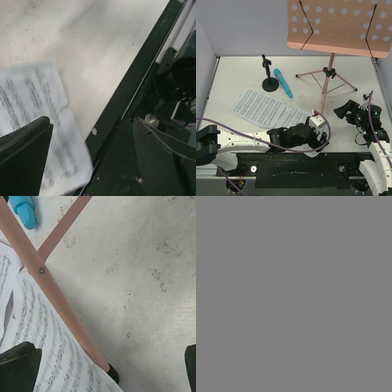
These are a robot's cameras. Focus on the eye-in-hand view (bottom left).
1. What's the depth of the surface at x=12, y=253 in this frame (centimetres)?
Approx. 46.8 centimetres
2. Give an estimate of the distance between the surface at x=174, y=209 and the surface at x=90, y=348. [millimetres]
Approx. 163 millimetres
